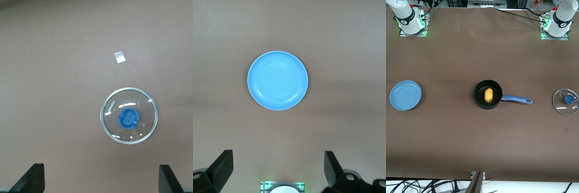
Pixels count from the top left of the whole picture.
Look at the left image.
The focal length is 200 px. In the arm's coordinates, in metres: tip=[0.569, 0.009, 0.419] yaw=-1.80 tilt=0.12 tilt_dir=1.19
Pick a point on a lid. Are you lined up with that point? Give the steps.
Lid: pixel (128, 116)
Going straight down, the gripper lands at: (127, 105)
Error right in the picture ≈ 0.004 m
Error up in the picture ≈ -0.028 m
Picture right, in the arm's axes = (cos(yaw), sin(yaw)) = (cos(-1.80), sin(-1.80)) = (-0.227, -0.974)
Picture up, in the arm's axes = (-sin(yaw), cos(yaw)) = (0.974, -0.227)
Move = error right × picture right + error up × picture up = 0.004 × (-0.227, -0.974) + (-0.028) × (0.974, -0.227) = (-0.028, 0.002) m
Target = tip + move = (0.569, 0.009) + (-0.028, 0.002) = (0.541, 0.011) m
Distance to move = √((-0.028)² + 0.002²) = 0.028 m
Lined up (within 0.02 m)? 0.028 ≥ 0.02, so no
